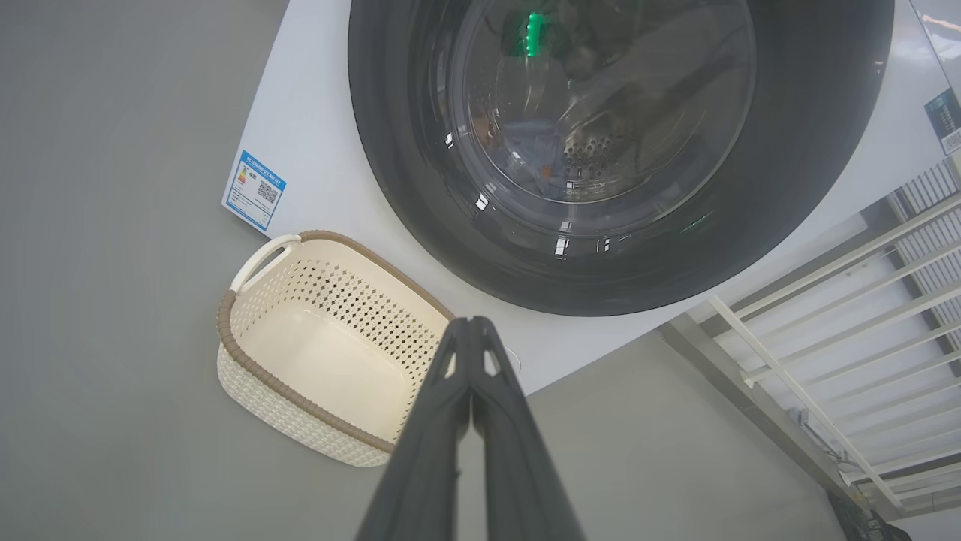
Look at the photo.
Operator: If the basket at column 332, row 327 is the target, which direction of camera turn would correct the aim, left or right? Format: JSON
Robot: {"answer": "left"}
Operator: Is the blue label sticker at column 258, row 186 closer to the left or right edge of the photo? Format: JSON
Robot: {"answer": "left"}
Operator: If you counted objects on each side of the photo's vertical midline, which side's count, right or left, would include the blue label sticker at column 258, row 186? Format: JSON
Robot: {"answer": "left"}
